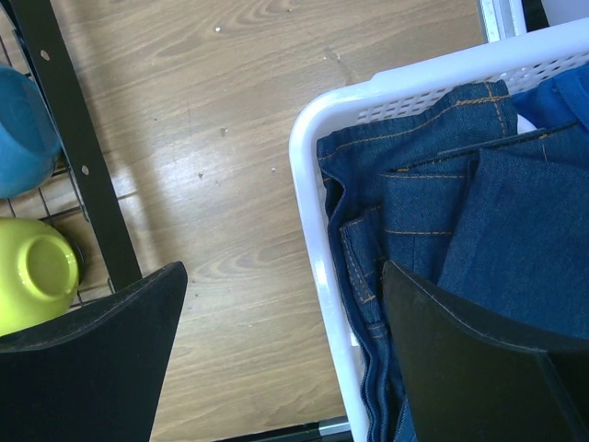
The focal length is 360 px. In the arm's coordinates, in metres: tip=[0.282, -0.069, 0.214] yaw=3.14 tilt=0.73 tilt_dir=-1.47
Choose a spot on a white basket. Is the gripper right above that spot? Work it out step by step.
White basket: at (525, 60)
Going straight down, the gripper lands at: (301, 232)
Gap right in the picture ≈ 0.139 m
Gap up in the picture ≈ 0.106 m
Picture right, in the arm's axes = (cos(yaw), sin(yaw)) = (cos(3.14), sin(3.14)) = (-1.000, 0.002)
Picture up, in the arm's axes = (-sin(yaw), cos(yaw)) = (-0.002, -1.000)
Move = gap right × picture right + gap up × picture up = 0.139 × (-1.000, 0.002) + 0.106 × (-0.002, -1.000) = (-0.139, -0.106) m
Target = tip + move = (0.282, -0.069) + (-0.139, -0.106) = (0.143, -0.175) m
Distance to move = √((-0.139)² + (-0.106)²) = 0.175 m
Lined up (within 0.02 m)? 0.175 ≥ 0.02, so no
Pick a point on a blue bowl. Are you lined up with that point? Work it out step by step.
Blue bowl: at (29, 140)
Going straight down, the gripper lands at: (301, 232)
Gap right in the picture ≈ -0.214 m
Gap up in the picture ≈ 0.068 m
Picture right, in the arm's axes = (cos(yaw), sin(yaw)) = (cos(3.14), sin(3.14)) = (-1.000, 0.002)
Picture up, in the arm's axes = (-sin(yaw), cos(yaw)) = (-0.002, -1.000)
Move = gap right × picture right + gap up × picture up = -0.214 × (-1.000, 0.002) + 0.068 × (-0.002, -1.000) = (0.214, -0.068) m
Target = tip + move = (0.282, -0.069) + (0.214, -0.068) = (0.496, -0.137) m
Distance to move = √(0.214² + (-0.068)²) = 0.225 m
Lined up (within 0.02 m)? 0.225 ≥ 0.02, so no
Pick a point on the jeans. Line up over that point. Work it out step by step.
Jeans: at (475, 114)
Going straight down, the gripper lands at: (301, 232)
Gap right in the picture ≈ 0.111 m
Gap up in the picture ≈ 0.074 m
Picture right, in the arm's axes = (cos(yaw), sin(yaw)) = (cos(3.14), sin(3.14)) = (-1.000, 0.002)
Picture up, in the arm's axes = (-sin(yaw), cos(yaw)) = (-0.002, -1.000)
Move = gap right × picture right + gap up × picture up = 0.111 × (-1.000, 0.002) + 0.074 × (-0.002, -1.000) = (-0.111, -0.074) m
Target = tip + move = (0.282, -0.069) + (-0.111, -0.074) = (0.171, -0.143) m
Distance to move = √((-0.111)² + (-0.074)²) = 0.133 m
Already lined up (within 0.02 m)? 0.133 ≥ 0.02, so no
